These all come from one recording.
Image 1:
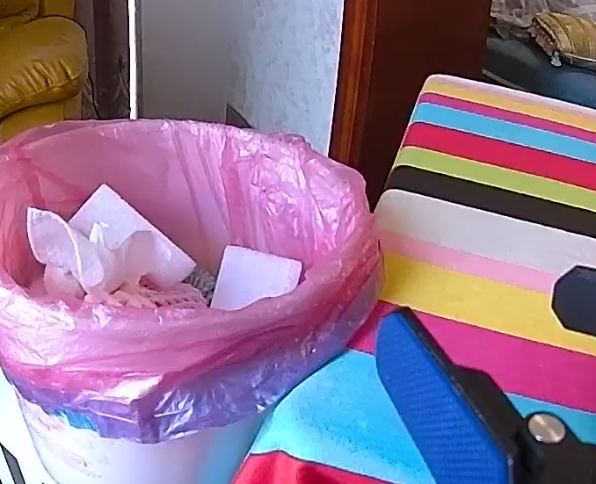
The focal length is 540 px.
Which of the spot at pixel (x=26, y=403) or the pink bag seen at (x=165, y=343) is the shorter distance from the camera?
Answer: The pink bag seen at (x=165, y=343)
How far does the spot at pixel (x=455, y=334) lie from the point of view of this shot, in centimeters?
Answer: ~28.1 centimetres
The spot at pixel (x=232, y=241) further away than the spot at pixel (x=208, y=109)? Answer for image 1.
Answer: No
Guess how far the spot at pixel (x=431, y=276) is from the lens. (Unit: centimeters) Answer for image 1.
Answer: ~32.2 centimetres
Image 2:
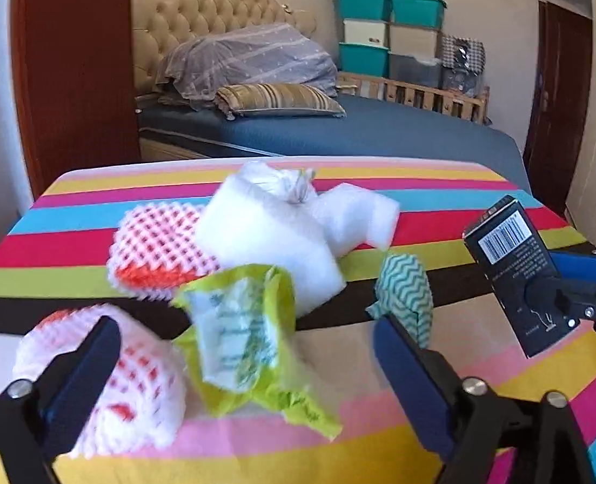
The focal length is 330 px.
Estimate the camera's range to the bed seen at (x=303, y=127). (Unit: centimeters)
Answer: ~126.6 centimetres
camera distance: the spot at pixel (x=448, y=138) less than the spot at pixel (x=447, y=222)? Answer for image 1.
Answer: No
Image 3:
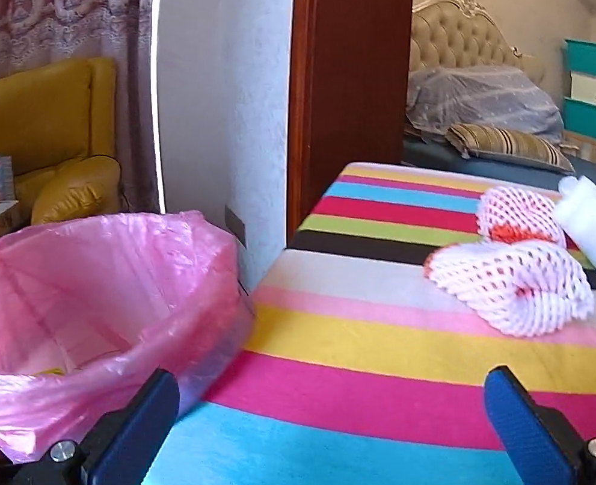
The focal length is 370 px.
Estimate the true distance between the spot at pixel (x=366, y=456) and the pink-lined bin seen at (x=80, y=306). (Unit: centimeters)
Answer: ~31.7 centimetres
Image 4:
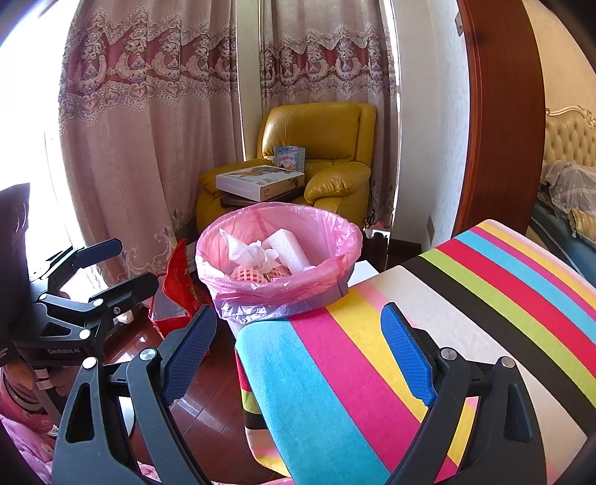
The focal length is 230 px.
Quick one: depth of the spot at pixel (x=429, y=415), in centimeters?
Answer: ~4.1 centimetres
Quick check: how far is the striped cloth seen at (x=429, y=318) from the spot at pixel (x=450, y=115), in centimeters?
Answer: ~101.5 centimetres
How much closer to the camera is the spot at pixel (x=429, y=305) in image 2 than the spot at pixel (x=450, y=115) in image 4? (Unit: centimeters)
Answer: 53.8 centimetres
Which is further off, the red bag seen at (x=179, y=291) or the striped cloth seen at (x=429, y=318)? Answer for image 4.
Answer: The red bag
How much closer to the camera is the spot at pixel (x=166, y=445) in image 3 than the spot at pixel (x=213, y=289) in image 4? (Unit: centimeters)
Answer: 12.1 centimetres
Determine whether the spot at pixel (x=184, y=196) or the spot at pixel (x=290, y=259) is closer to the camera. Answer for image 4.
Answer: The spot at pixel (x=290, y=259)
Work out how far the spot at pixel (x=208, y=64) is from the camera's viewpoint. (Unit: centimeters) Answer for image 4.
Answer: ~102.7 centimetres
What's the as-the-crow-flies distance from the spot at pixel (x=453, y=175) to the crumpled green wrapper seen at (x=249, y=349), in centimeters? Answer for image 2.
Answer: ~49.3 centimetres
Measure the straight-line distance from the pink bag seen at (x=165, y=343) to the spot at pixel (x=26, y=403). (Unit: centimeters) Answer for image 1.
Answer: ~12.8 centimetres
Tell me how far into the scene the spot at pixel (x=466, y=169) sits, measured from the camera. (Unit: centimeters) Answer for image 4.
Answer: ~52.9 centimetres
